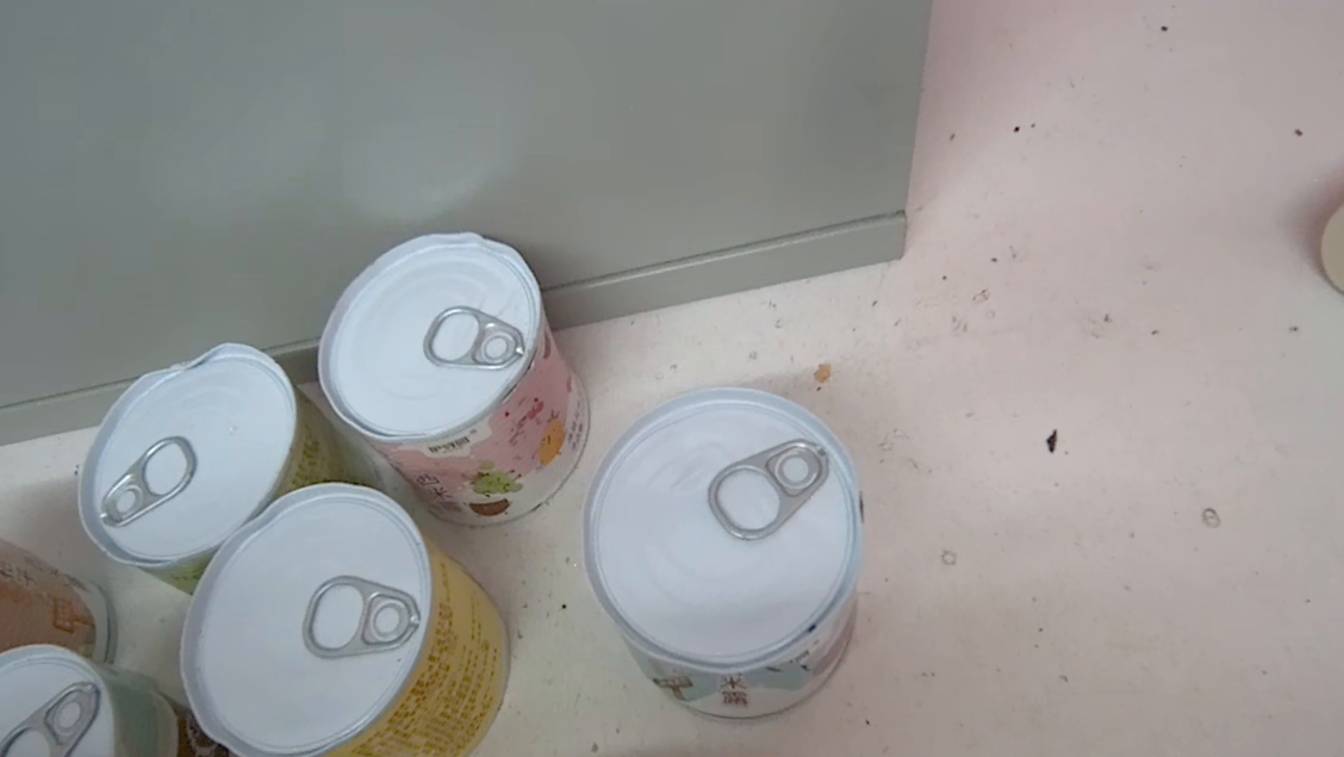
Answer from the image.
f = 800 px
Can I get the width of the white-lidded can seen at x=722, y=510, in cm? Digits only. 7.1
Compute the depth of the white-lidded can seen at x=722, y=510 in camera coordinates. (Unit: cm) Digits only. 21.0
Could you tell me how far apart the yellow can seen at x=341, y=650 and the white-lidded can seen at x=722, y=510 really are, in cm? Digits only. 10.8
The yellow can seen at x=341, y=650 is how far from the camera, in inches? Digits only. 8.5
